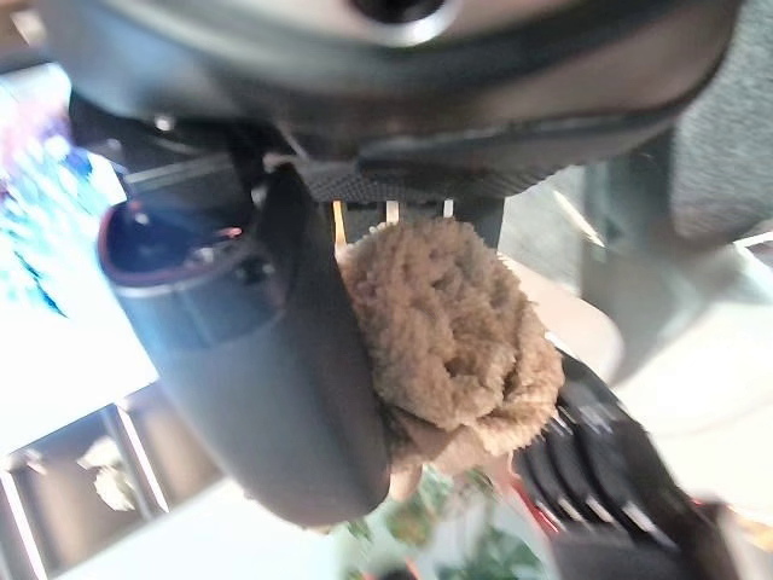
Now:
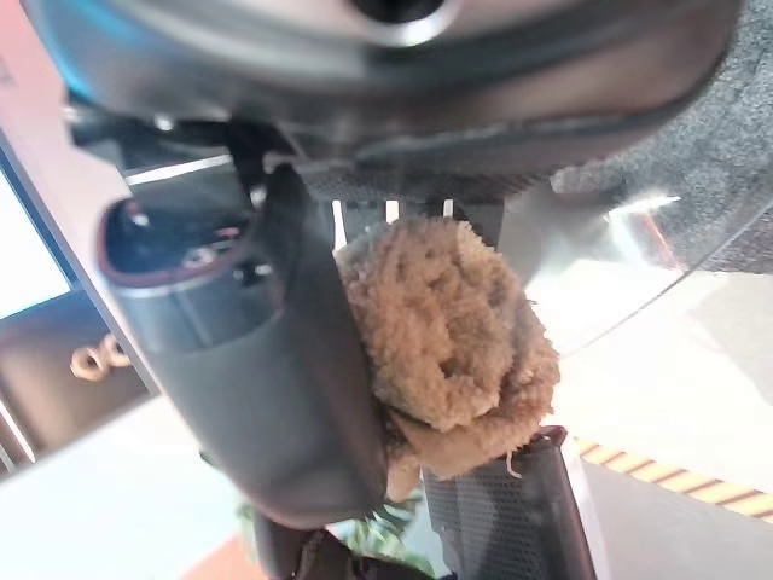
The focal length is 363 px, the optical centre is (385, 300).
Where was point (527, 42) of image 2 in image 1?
on the gripper
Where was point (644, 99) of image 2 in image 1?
on the gripper
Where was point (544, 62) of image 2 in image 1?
on the gripper
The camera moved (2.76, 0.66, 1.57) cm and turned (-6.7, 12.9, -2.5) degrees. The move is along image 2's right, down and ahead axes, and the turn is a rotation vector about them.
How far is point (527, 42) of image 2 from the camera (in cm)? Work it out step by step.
In image 1: it moves with the camera, so can't triangulate
Depth by eye ~ 4.0 cm
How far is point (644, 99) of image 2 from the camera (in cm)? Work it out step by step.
In image 1: it moves with the camera, so can't triangulate
Depth by eye ~ 4.8 cm
